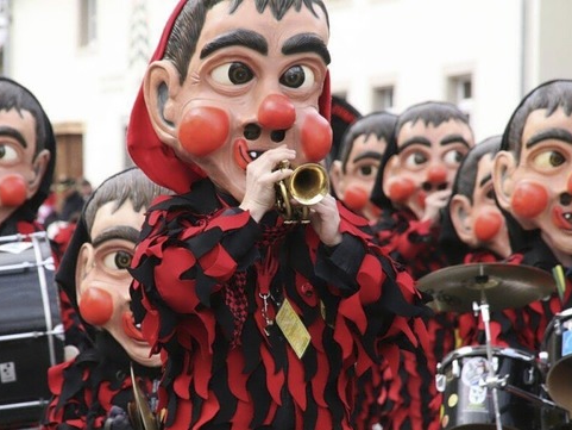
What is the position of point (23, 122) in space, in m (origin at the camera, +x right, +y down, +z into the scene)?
(-1.38, -0.49, 9.64)

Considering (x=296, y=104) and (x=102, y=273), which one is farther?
(x=102, y=273)

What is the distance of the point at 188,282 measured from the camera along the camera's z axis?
5.57m

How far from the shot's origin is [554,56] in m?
22.8

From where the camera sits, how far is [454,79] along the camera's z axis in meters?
25.7

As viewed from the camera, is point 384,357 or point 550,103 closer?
point 384,357

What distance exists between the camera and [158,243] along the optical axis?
567 centimetres

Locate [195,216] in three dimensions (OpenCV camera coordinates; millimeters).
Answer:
(-288, 4, 5840)

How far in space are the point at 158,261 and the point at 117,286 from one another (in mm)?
2065

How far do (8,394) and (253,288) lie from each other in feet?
10.7

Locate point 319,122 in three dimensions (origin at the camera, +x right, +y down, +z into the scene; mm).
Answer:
(107, -298, 5901)

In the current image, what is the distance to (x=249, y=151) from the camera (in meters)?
5.85

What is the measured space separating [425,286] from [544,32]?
14685 millimetres

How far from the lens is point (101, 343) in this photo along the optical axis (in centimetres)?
782

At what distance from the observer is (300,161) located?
5.85 metres

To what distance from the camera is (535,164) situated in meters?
8.86

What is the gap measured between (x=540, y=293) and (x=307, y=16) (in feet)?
9.46

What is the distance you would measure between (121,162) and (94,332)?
3030cm

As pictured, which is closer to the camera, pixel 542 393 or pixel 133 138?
pixel 133 138

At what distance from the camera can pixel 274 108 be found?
5777 mm

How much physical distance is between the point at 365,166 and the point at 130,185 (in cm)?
569
